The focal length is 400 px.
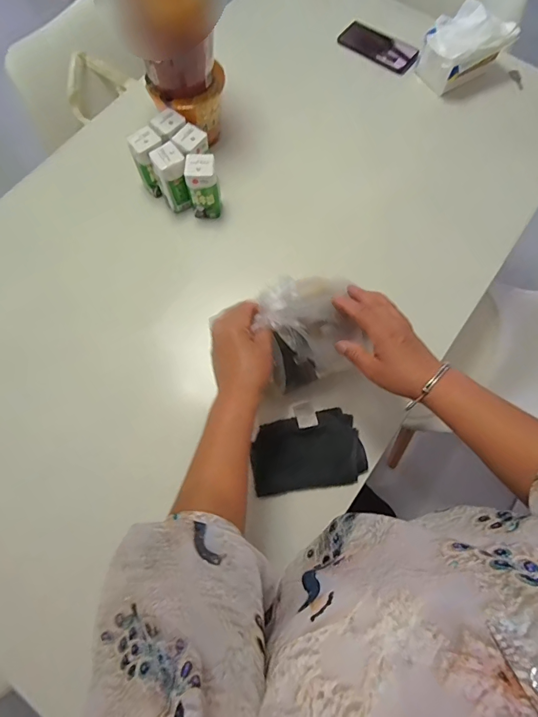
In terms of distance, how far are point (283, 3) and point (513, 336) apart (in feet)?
2.994

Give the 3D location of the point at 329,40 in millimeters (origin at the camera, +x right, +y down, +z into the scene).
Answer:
(130, -681, 851)

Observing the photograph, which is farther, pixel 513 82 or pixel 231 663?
pixel 513 82

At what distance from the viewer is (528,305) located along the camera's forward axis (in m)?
0.917

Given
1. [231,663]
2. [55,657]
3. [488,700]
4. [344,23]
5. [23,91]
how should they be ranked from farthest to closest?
[344,23]
[23,91]
[55,657]
[231,663]
[488,700]

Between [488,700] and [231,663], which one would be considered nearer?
[488,700]

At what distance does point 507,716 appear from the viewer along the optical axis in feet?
0.574

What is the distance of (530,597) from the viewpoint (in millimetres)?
206

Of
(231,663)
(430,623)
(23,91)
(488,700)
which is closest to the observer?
(488,700)

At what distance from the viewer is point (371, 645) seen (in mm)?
212

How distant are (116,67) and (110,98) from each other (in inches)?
2.63

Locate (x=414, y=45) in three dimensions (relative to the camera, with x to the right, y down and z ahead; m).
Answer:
(0.300, -0.646, 0.822)

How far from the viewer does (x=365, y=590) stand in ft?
0.830

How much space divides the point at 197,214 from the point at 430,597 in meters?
0.659

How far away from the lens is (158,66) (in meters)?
0.610

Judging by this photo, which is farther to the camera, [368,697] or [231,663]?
[231,663]

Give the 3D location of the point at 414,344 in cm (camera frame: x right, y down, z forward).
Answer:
(16.3, -1.5, 44.7)

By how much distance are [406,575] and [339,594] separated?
4.6cm

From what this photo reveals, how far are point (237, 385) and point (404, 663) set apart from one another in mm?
273

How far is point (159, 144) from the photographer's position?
63.5cm

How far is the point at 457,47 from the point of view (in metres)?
0.714

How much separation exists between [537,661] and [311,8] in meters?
1.121

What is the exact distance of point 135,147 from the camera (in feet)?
2.081
